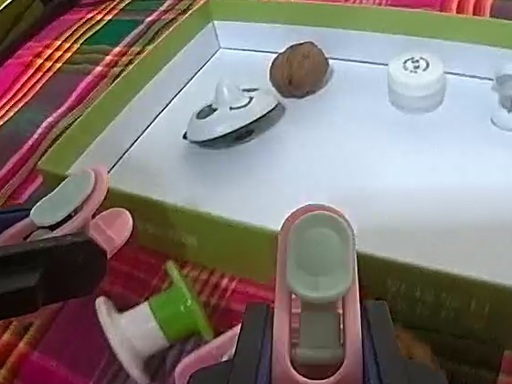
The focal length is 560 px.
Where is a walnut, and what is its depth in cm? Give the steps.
Location: (301, 69)
Edges: (272, 84), (326, 57)
Size in pixels = √((326 − 272)² + (84 − 57)²) = 60 px
Real size ≈ 2.9 cm
Distance = focal length × real size ÷ size in pixels = 560 × 2.9 ÷ 60 = 27.1 cm
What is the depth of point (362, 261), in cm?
16.5
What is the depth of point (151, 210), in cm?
19.9
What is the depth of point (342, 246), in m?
0.119
